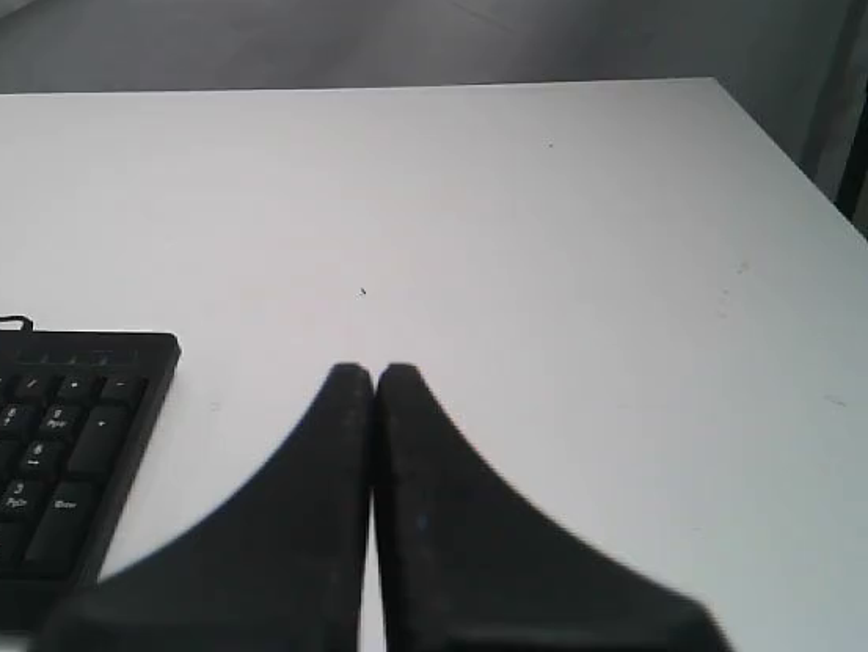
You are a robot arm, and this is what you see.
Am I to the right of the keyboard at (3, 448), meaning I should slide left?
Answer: Yes.
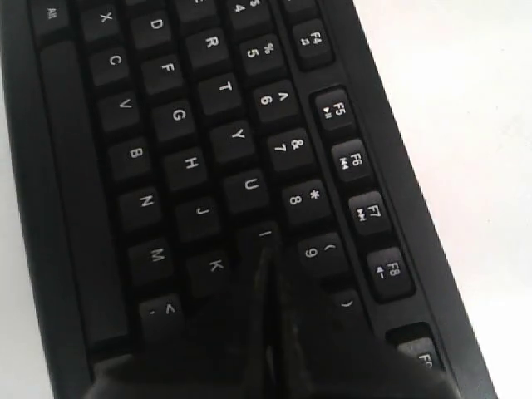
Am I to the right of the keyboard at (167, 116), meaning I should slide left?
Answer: Yes.
